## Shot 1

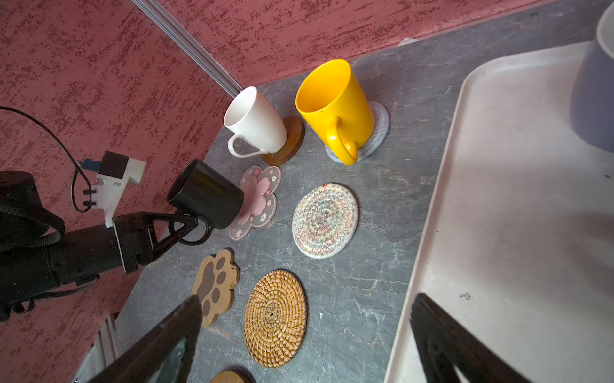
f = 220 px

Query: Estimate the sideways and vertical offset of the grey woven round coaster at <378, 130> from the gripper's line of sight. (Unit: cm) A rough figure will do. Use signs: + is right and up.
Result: (+11, +1)
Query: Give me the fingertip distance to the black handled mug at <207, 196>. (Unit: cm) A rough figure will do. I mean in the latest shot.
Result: 29
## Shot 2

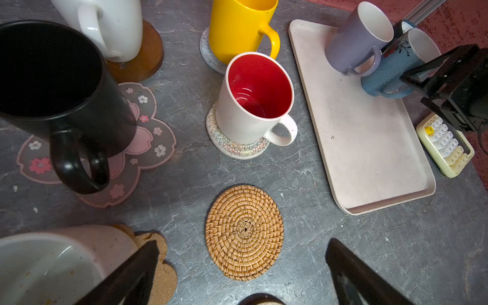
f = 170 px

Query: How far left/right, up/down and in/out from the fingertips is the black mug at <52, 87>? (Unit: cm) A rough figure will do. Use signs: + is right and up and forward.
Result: (-19, +6, +12)
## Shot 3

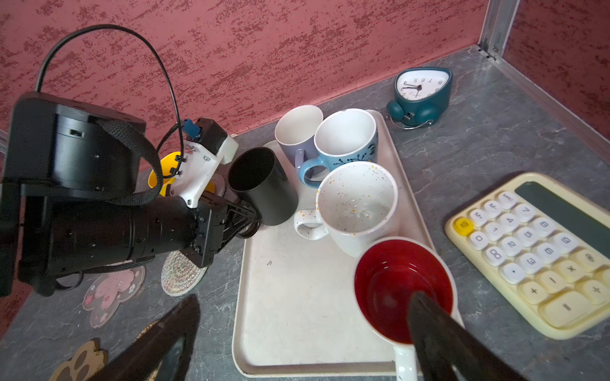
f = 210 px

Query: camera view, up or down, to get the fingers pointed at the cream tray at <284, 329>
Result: down
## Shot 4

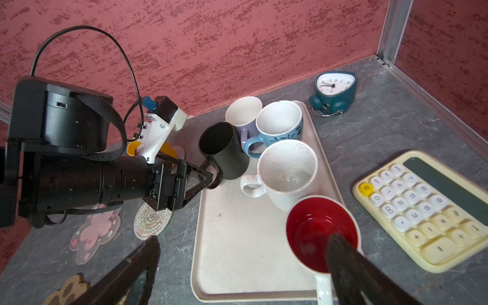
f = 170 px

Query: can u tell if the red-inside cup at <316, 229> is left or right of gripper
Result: right
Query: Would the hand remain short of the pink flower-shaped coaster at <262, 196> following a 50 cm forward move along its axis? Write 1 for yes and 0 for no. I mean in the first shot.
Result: 0
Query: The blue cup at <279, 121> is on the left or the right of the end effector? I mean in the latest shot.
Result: right
